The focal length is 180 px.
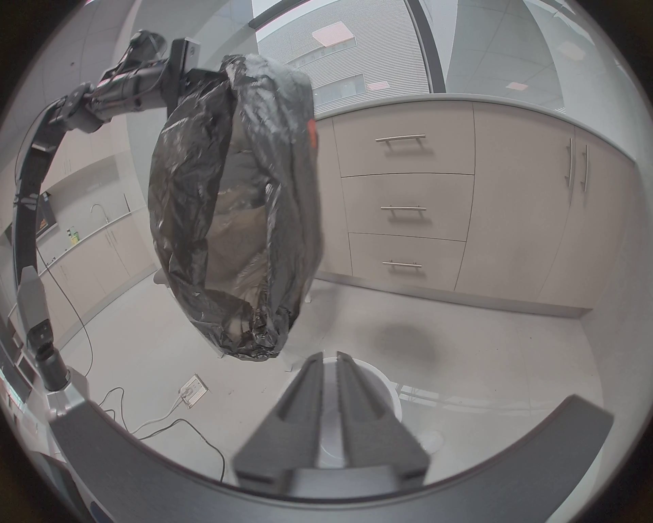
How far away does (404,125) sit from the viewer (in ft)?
1.38

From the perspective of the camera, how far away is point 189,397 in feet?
1.52

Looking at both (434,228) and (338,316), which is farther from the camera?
(338,316)

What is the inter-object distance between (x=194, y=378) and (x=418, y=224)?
1075 mm

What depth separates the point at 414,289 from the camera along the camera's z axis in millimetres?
768

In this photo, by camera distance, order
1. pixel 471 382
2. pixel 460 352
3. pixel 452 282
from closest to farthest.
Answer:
pixel 471 382
pixel 460 352
pixel 452 282

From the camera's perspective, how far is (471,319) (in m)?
0.60

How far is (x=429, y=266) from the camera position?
0.62 meters

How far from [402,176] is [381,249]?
287mm

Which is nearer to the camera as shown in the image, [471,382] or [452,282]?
[471,382]

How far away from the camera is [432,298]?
29.32 inches

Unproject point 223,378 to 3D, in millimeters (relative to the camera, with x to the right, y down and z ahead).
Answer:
(-403, 458, 548)

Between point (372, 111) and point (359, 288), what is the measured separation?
2.563 ft

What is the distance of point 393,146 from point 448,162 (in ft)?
0.58

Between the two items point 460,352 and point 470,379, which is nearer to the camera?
point 470,379

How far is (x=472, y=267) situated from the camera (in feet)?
1.74

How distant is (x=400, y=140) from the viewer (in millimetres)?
454

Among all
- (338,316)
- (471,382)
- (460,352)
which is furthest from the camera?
(338,316)

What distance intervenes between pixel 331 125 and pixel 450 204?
18.98 inches

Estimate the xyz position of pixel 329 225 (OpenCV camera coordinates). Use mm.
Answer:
(11, -155, 751)

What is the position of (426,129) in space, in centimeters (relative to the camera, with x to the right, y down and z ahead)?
(29.4, -38.8, 39.9)

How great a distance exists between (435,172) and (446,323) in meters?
0.58

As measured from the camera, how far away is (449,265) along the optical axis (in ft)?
1.89
